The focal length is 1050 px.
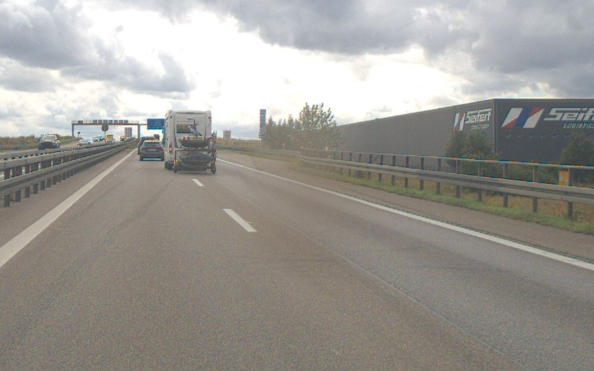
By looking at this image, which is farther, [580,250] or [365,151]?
[365,151]

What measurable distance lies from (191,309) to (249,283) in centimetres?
188

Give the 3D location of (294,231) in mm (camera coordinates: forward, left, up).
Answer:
(17837, 51, -747)

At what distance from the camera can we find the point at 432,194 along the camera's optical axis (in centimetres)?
3124

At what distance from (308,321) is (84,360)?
2469 millimetres

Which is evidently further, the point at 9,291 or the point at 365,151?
the point at 365,151

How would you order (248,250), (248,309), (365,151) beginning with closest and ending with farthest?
(248,309)
(248,250)
(365,151)

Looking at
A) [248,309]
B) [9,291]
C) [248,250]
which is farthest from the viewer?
[248,250]

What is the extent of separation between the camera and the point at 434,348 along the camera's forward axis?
26.6 ft

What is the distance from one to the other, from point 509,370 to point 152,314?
326cm

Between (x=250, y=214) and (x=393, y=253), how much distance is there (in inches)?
287

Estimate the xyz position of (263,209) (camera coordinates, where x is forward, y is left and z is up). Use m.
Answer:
(23.62, 0.76, -0.51)

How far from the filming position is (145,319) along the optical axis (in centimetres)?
897

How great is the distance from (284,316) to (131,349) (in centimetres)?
194

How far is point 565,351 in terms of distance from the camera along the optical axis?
8125 millimetres

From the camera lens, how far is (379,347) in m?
7.99

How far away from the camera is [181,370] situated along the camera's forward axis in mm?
6978

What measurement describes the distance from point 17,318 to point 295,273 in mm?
4258

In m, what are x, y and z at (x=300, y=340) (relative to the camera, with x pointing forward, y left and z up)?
(8.23, -0.03, -1.15)

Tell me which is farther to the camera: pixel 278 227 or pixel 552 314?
pixel 278 227

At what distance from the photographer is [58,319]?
29.2 ft

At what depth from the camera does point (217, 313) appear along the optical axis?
9.41 meters

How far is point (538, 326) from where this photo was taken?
9.15 metres
